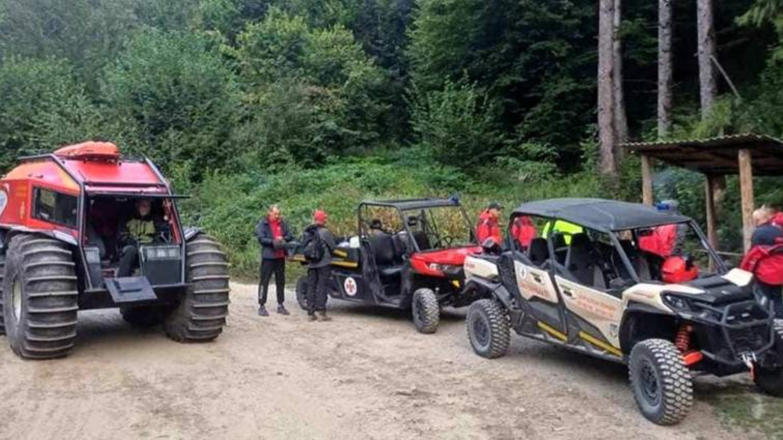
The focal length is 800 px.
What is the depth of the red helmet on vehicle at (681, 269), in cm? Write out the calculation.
Edges: (660, 269), (698, 269)
Physical size: about 36.7 cm
Size in pixels = 698 - 660 = 38 px
Distance from the camera = focal length * physical size / size in pixels = 800 * 36.7 / 38 = 772.6 cm
